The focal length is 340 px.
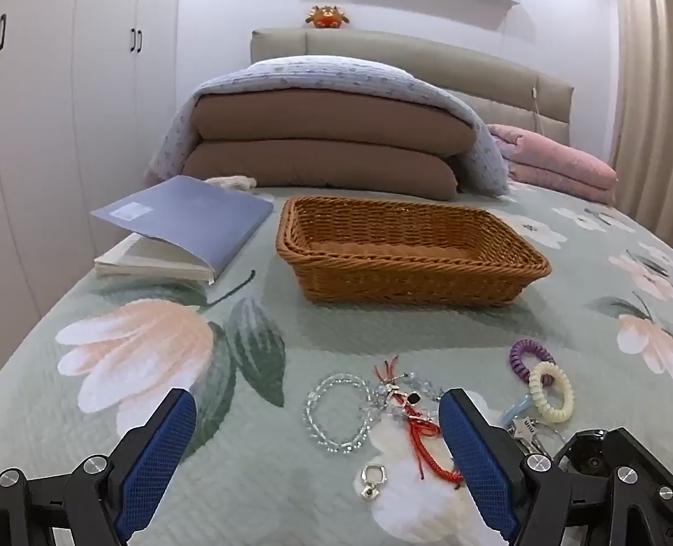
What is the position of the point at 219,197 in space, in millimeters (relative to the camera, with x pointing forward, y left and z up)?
(525, 188, 125)

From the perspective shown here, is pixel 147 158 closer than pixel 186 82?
Yes

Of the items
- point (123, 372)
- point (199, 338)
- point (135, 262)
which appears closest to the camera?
point (123, 372)

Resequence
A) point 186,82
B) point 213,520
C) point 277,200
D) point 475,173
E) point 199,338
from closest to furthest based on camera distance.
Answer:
point 213,520 → point 199,338 → point 277,200 → point 475,173 → point 186,82

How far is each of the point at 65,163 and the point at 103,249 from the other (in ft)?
1.476

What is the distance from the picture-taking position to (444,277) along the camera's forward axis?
31.9cm

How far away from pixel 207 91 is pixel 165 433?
73.7 cm

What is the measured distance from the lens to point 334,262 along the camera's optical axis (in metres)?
0.288

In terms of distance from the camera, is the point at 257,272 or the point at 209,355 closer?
the point at 209,355

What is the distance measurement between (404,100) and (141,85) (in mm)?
1444

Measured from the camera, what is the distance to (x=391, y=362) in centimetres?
27.4

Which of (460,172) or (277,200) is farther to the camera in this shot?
(460,172)

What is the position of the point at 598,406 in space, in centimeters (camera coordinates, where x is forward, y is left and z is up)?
(22.7, -24.2, -11.4)

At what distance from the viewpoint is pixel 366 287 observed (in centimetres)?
32.8

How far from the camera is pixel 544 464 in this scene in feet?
0.212

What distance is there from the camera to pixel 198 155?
69.5cm

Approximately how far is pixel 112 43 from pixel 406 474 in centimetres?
176.7

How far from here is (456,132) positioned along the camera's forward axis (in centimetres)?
72.6

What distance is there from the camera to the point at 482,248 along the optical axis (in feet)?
1.472

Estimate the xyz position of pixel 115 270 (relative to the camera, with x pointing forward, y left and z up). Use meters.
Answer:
(0.367, 0.275, 0.008)

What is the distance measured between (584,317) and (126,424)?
50.0 cm

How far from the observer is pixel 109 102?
3.731ft

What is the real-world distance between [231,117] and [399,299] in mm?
555
